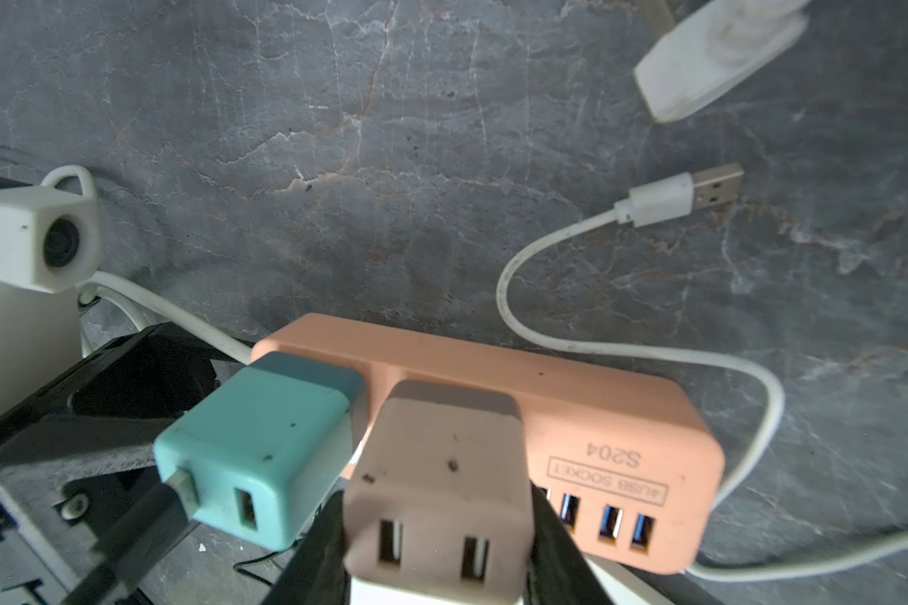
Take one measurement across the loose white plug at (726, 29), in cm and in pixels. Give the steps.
Physical span ≈ 1.8 cm
Edges: (707, 3), (756, 70)
Apparent span = √((756 − 707)² + (70 − 3)²) = 83 px
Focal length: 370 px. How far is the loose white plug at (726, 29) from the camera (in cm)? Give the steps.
Distance = focal length × physical span / apparent span = 370 × 1.8 / 83 = 8.0 cm
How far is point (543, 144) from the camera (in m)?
0.132
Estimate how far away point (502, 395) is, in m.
0.112
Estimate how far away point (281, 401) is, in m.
0.106
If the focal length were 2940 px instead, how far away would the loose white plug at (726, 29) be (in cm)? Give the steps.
Distance = focal length × physical span / apparent span = 2940 × 1.8 / 83 = 63.8 cm
